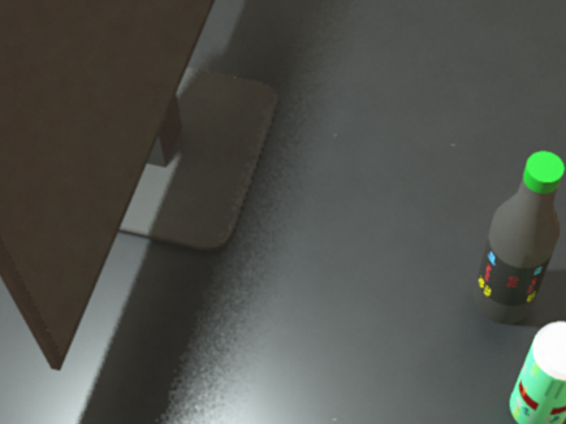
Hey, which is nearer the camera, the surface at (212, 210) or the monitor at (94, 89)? the monitor at (94, 89)
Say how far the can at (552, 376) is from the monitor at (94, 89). around 0.438 m
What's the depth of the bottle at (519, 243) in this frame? around 0.892 m
